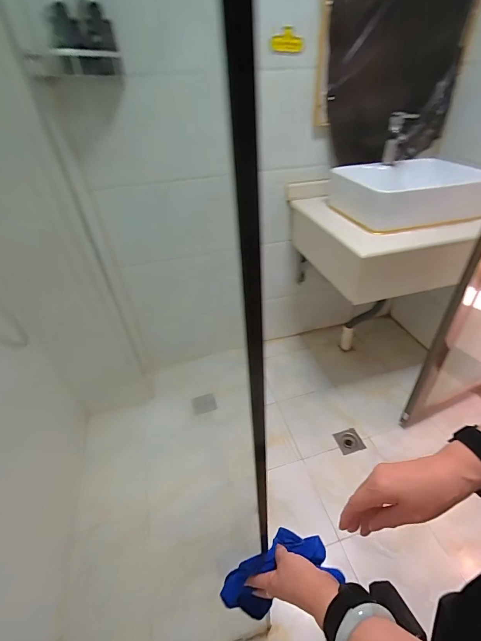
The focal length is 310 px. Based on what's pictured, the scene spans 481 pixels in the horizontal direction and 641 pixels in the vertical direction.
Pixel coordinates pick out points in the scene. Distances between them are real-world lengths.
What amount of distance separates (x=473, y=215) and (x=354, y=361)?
0.849 meters

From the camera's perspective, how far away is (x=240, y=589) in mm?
424

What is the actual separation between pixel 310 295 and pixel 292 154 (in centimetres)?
68.4

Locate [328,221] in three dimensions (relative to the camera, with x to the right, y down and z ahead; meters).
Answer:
(0.316, -0.347, 1.124)

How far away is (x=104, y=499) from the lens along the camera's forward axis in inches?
44.71

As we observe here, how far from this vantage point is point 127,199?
3.834 ft

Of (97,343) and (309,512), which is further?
(97,343)

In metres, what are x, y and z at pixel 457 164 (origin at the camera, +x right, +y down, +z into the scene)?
(0.815, -0.582, 1.171)

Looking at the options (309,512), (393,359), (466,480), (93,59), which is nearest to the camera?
(466,480)

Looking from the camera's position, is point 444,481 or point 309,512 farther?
point 309,512

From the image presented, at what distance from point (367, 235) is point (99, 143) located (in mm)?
932

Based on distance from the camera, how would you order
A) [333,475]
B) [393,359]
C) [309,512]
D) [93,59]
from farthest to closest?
1. [393,359]
2. [333,475]
3. [309,512]
4. [93,59]

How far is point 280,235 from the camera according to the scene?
1406 mm

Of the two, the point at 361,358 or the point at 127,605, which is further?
the point at 361,358

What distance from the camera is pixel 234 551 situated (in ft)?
3.400

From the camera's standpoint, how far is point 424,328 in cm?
174.4

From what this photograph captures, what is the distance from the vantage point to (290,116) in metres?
1.173

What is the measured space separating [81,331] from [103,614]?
98.0 centimetres

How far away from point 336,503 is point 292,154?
132.8 cm

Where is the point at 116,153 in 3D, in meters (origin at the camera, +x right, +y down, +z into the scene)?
(-0.424, -0.572, 1.149)

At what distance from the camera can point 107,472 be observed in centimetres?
121.0

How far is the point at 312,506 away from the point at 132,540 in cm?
63.5

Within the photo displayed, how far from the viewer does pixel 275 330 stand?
1.789 meters
